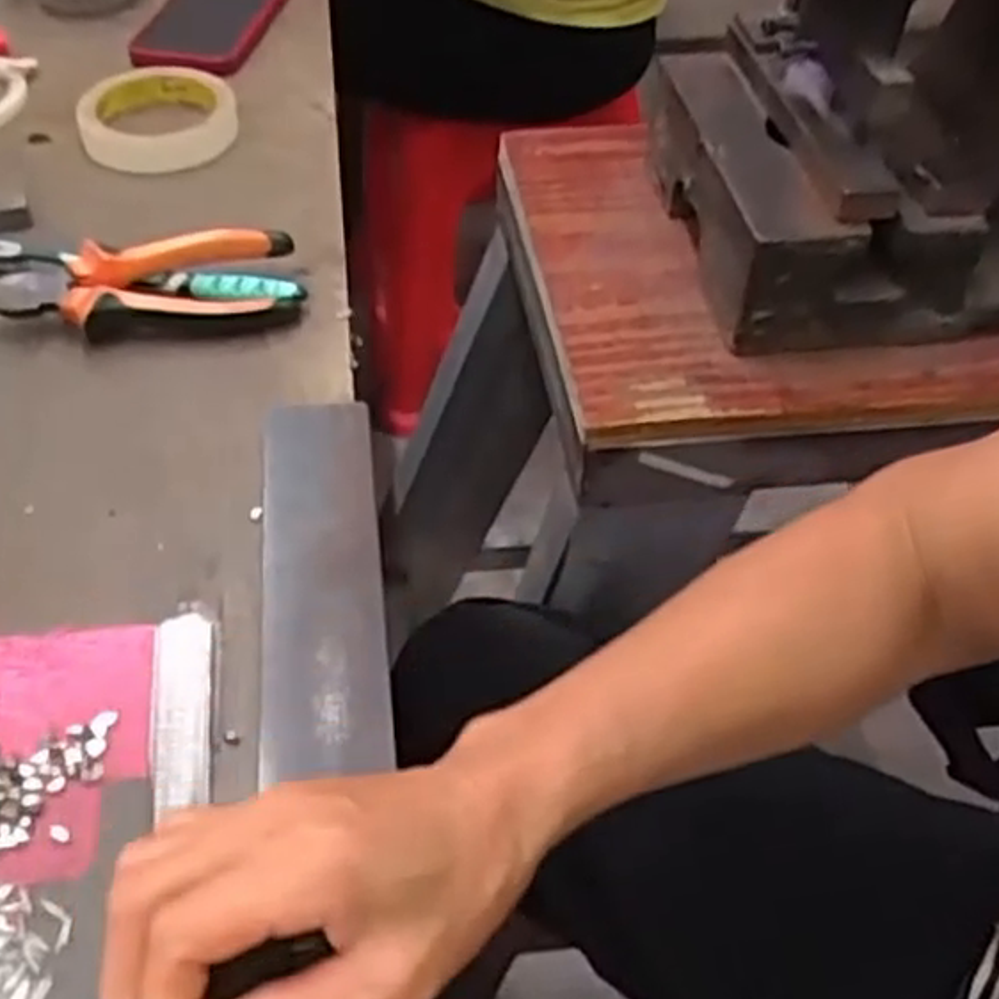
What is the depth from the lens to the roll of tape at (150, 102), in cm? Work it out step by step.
Edges: (76, 127), (238, 115)
True size parallel to the image plane ≈ 10.5 cm
Size in pixels = sqrt((238 - 76)^2 + (127 - 115)^2) = 162 px
Focal length ≈ 1130 px
Distance from the camera = focal length * true size / size in pixels = 1130 * 10.5 / 162 = 73.2 cm
